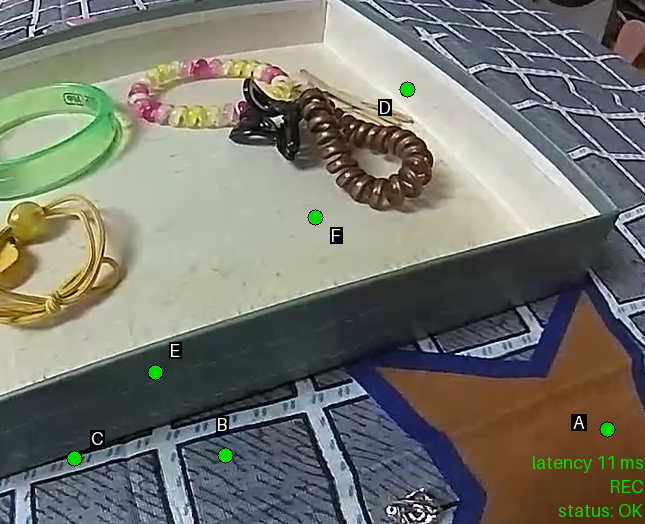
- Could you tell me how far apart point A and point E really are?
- 129 millimetres
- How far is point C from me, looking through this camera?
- 124 millimetres
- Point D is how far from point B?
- 195 millimetres
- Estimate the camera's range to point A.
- 146 millimetres
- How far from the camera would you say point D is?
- 257 millimetres
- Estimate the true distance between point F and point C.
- 112 millimetres
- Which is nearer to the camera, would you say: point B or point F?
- Point B
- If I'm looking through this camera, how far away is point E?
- 116 millimetres
